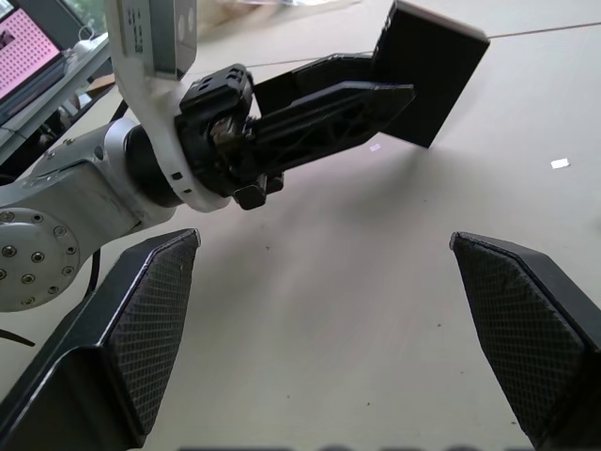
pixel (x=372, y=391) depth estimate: 0.151 meters
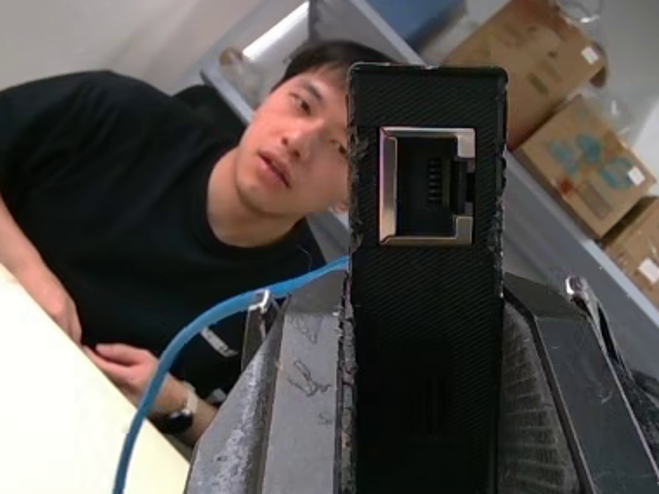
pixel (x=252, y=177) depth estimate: 0.846 meters
